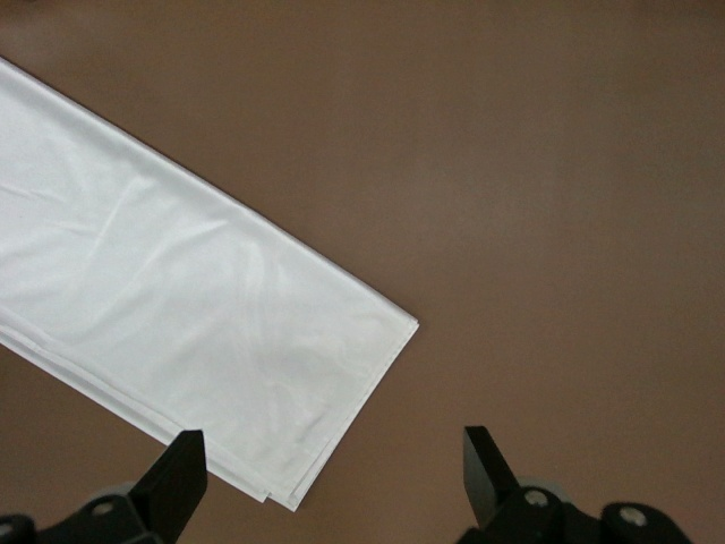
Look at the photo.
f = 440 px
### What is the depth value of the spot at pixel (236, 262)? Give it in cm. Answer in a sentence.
The spot at pixel (236, 262) lies at roughly 62.1 centimeters from the camera.

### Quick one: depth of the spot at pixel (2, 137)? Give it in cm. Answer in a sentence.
The spot at pixel (2, 137) lies at roughly 61.3 centimeters from the camera.

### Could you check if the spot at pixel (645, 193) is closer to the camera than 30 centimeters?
No.

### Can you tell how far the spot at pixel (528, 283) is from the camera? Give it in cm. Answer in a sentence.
The camera sees the spot at pixel (528, 283) at a depth of 61.7 centimeters.

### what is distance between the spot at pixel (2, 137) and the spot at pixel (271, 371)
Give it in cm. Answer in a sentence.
The actual distance between the spot at pixel (2, 137) and the spot at pixel (271, 371) is close to 50.2 centimeters.

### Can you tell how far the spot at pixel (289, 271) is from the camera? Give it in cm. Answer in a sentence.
The depth of the spot at pixel (289, 271) is 61.9 centimeters.

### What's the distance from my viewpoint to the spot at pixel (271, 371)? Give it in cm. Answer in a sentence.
Relative to the camera, the spot at pixel (271, 371) sits at a depth of 62.9 centimeters.

